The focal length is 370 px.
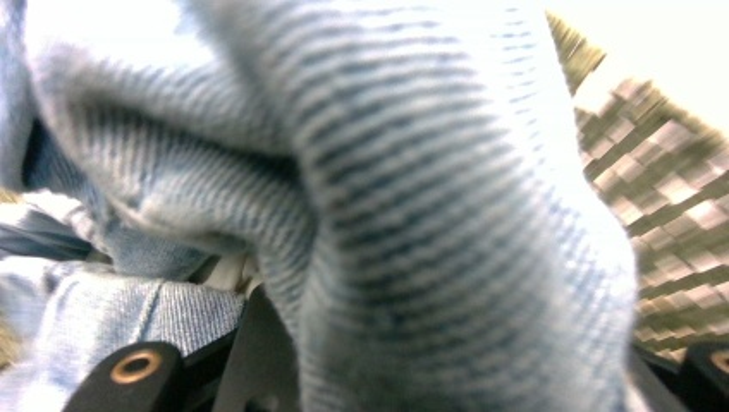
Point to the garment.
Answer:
(413, 213)

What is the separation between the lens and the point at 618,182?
14.5 centimetres

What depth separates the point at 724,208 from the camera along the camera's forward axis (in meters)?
0.12

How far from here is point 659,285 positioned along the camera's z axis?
15.5cm
